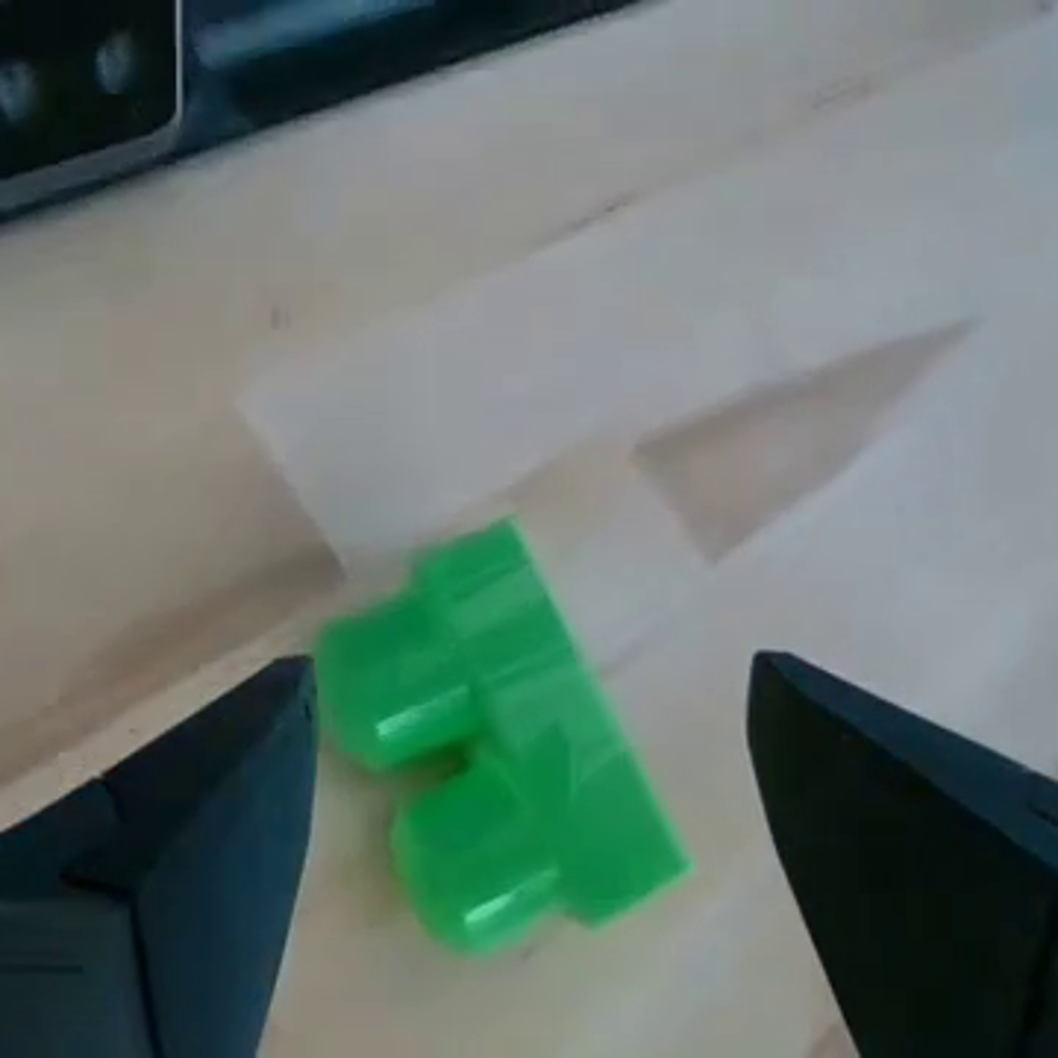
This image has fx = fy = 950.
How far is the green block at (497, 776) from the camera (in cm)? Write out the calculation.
True size ≈ 5.6 cm
Edges: (403, 592), (567, 911)
Size in pixels = √((567 − 403)² + (911 − 592)²) = 359 px
Distance from the camera = focal length × true size / size in pixels = 950 × 5.6 / 359 = 14.8 cm
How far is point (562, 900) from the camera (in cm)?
14.7
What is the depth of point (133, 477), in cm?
17.5
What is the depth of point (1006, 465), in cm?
24.3
